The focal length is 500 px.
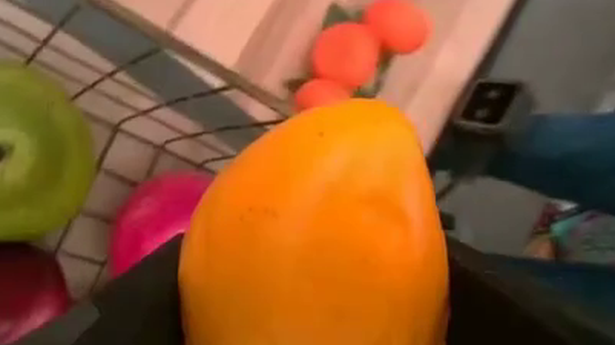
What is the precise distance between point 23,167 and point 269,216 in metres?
0.15

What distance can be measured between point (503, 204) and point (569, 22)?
2.283 feet

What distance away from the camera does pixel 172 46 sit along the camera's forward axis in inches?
6.46

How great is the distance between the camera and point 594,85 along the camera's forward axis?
2.03 metres

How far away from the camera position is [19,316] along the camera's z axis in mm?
193

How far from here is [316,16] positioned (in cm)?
33.3

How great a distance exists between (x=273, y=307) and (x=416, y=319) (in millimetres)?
23

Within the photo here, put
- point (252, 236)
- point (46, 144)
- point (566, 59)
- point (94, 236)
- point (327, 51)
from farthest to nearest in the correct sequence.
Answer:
point (566, 59), point (327, 51), point (94, 236), point (46, 144), point (252, 236)

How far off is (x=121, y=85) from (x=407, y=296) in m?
0.23

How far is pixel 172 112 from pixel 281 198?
0.23 m

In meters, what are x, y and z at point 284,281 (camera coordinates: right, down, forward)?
(-0.004, 0.017, 0.077)

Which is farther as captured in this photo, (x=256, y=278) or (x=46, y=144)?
(x=46, y=144)

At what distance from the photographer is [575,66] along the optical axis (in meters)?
1.93

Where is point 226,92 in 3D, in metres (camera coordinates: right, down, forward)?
(-0.051, -0.049, 0.305)

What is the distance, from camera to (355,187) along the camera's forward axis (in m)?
0.08

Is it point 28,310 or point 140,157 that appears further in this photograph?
point 140,157

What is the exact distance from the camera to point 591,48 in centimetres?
196.6

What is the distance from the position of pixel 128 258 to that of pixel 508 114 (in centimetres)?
29.4

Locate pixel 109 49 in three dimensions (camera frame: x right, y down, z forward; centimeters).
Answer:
(-10.8, -6.7, 26.1)

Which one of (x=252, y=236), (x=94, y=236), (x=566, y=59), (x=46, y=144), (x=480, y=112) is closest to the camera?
(x=252, y=236)

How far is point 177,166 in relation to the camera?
29.6 cm

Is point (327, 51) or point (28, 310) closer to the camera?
point (28, 310)

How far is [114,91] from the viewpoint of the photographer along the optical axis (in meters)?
0.27
